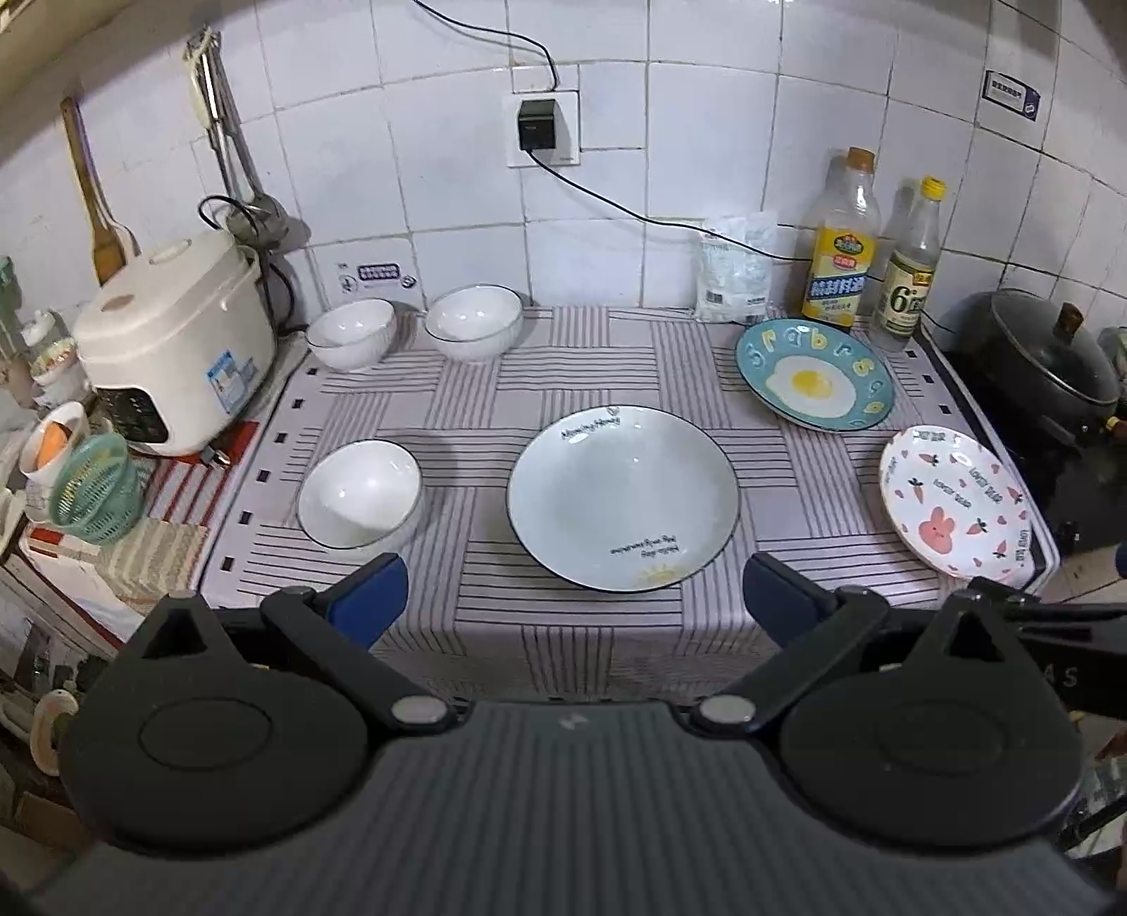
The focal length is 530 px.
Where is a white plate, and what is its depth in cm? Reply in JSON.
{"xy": [623, 497], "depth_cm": 47.2}
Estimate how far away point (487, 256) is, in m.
0.647
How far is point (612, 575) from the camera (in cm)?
41.5
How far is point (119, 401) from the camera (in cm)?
43.6
